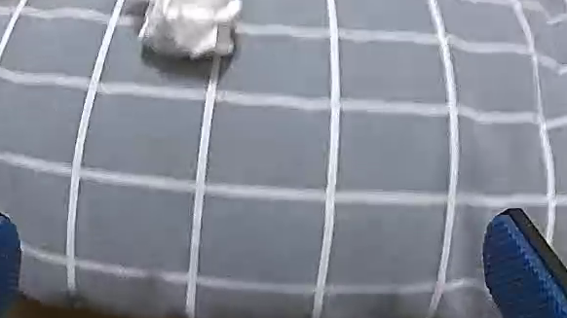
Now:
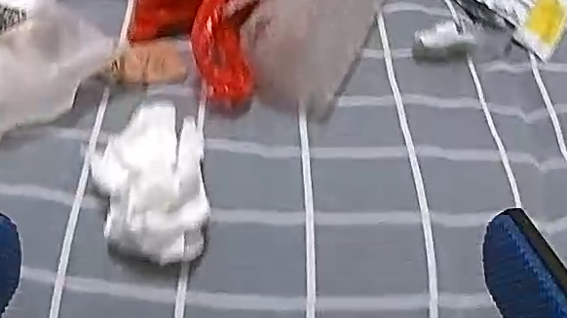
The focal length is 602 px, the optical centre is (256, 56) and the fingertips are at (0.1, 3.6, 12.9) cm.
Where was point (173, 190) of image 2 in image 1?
out of view
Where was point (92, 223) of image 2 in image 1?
[126, 37]
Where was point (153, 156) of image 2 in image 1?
out of view
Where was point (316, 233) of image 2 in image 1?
[339, 46]
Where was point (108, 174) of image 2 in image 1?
out of view
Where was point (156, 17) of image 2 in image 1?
out of view
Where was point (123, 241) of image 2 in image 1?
[158, 35]
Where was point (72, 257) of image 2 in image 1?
[106, 67]
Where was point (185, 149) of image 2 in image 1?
out of view
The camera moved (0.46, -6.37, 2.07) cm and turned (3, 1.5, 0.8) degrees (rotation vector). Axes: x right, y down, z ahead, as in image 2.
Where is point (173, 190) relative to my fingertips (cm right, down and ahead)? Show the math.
Same point in image 1: out of view, so can't triangulate
Depth ≈ 21.9 cm
Right of the camera = (x − centre x) × depth / focal length = (173 − 256) × 21.9 / 602 = -3.0 cm
Down from the camera = (y − centre y) × depth / focal length = (190 − 56) × 21.9 / 602 = 4.9 cm
Offset = (right, down, depth) − fingertips = (-3.0, 4.9, 21.9) − (0.1, 3.6, 12.9) = (-3.1, 1.3, 9.0) cm
Is that point where the fingertips would close? no
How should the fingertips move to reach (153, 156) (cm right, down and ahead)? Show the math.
Same point in image 1: out of view, so can't triangulate
Depth ≈ 23.4 cm
Right of the camera = (x − centre x) × depth / focal length = (153 − 256) × 23.4 / 602 = -4.0 cm
Down from the camera = (y − centre y) × depth / focal length = (156 − 56) × 23.4 / 602 = 3.9 cm
Offset = (right, down, depth) − fingertips = (-4.0, 3.9, 23.4) − (0.1, 3.6, 12.9) = (-4.1, 0.3, 10.5) cm
Is that point where the fingertips would close? no
